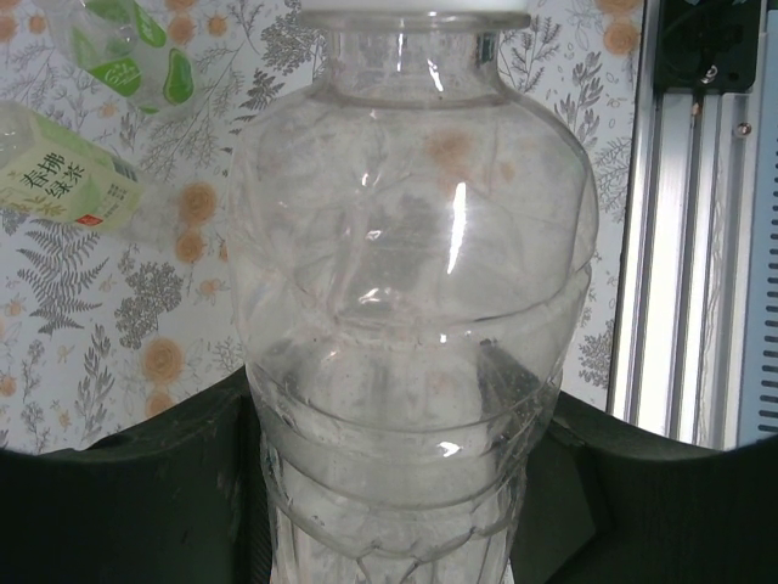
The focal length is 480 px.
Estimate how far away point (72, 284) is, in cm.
45.2
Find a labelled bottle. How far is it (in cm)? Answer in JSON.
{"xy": [110, 37], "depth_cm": 34.5}
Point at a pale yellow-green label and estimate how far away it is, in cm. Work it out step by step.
Location: (66, 179)
Edges: (53, 219), (91, 144)
Apparent size = sqrt((91 - 53)**2 + (219 - 144)**2) = 84 px
Physical size ~ 5.7 cm
Distance = focal length * physical size / apparent size = 480 * 5.7 / 84 = 32.6 cm
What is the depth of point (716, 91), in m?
0.374
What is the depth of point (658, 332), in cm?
36.6
